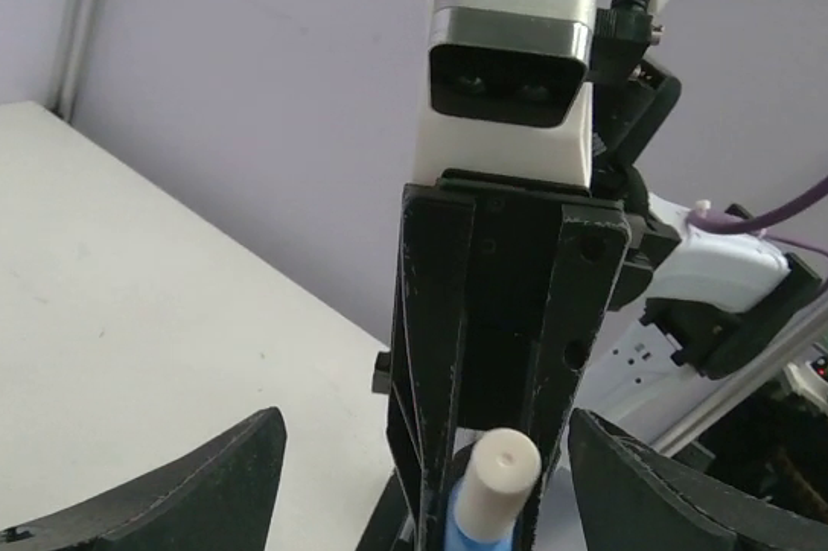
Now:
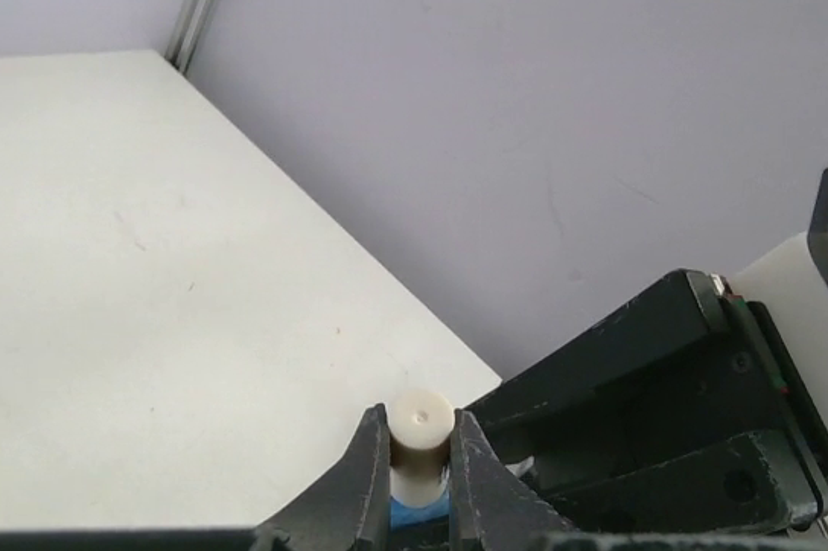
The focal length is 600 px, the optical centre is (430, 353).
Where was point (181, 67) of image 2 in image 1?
[65, 114]
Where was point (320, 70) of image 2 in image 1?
[207, 101]
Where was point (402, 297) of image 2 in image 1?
[324, 313]
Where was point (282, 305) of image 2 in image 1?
[200, 338]
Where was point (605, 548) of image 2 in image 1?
on the gripper
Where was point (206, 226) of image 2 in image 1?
[110, 270]
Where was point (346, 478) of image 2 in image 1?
on the gripper
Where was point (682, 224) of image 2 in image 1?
hidden
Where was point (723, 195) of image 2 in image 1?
hidden
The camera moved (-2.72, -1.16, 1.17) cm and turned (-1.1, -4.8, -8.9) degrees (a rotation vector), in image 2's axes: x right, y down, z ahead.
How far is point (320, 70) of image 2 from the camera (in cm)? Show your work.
Match in image 1: (207, 101)
Lens distortion: small
Without the rotation = (207, 101) rotated by (1.1, 4.8, 8.9) degrees = (302, 66)
Parallax in x = 302 − 320 = -18 px
Pixels from centre = 302 − 430 = -128 px
Depth = (focal length × move right − pixels from centre × move ahead) / parallax = (600 × (-2.72) − (-128) × 1.17) / (-18) = (-1632 − (-149.76)) / (-18) = -1482.24 / (-18) = 82.3 cm
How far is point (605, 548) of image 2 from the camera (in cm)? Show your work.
Match in image 1: it moves with the camera, so can't triangulate
Depth ≈ 3.4 cm
